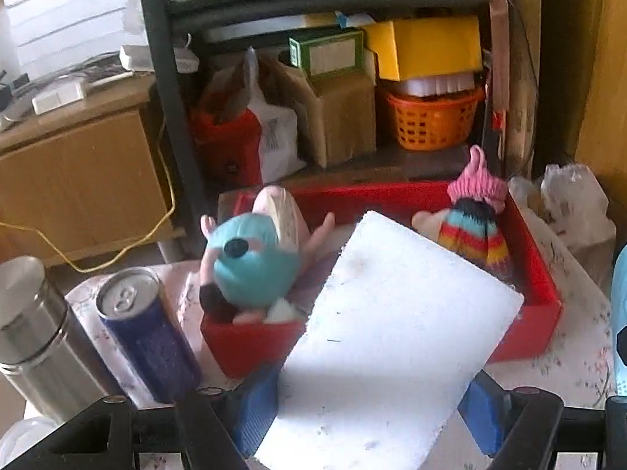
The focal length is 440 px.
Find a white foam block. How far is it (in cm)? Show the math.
Pixel: (396, 350)
Edges: (305, 329), (451, 416)
Span in pixels = sqrt((451 - 305)**2 + (416 - 329)**2) = 170 px
Physical span ~ 5.2 cm
Depth = focal length * physical span / span in pixels = 440 * 5.2 / 170 = 13.5 cm
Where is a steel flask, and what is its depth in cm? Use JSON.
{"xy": [29, 337], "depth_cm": 17.8}
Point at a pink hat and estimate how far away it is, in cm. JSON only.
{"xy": [478, 186], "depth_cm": 39.6}
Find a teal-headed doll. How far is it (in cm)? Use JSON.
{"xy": [251, 259], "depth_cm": 30.6}
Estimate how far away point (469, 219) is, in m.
0.36
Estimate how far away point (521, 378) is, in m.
0.35
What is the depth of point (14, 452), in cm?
16.0
